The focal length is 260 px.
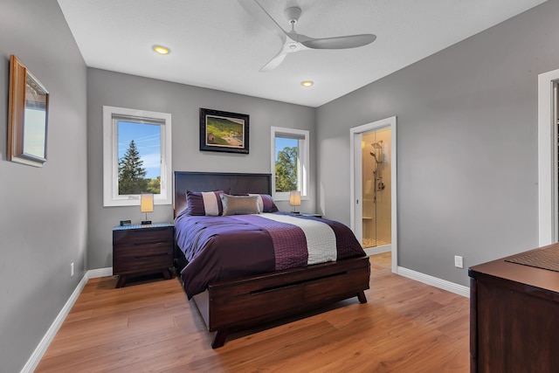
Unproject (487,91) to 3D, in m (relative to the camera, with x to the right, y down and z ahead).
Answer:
(2.02, -0.93, 2.53)

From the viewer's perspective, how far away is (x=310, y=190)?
16.4 ft

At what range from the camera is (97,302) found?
2.60 metres

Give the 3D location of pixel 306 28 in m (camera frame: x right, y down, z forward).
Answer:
(0.26, -1.53, 2.52)

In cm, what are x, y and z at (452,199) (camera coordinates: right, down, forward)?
(188, 14, 284)

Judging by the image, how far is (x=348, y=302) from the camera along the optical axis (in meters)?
2.58

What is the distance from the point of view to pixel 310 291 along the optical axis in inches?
87.7

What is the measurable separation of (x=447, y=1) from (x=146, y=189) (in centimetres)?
397

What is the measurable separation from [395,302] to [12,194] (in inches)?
120

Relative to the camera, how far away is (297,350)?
1.83m

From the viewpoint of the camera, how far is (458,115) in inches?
109

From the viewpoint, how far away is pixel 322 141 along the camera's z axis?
16.0 ft

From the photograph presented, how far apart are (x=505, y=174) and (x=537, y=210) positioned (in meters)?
0.39

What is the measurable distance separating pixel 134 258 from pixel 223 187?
1.56 metres

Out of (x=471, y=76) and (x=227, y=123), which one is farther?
(x=227, y=123)

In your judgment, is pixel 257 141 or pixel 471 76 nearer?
pixel 471 76

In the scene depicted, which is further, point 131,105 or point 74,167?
point 131,105

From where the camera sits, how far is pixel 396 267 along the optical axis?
3.44 m

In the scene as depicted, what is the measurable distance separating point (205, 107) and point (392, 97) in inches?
107

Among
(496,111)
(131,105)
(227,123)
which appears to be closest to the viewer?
(496,111)

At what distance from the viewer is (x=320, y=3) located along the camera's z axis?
2156 mm

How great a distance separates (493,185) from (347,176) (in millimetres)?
2047

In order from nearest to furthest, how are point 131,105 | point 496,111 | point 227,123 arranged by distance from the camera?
1. point 496,111
2. point 131,105
3. point 227,123
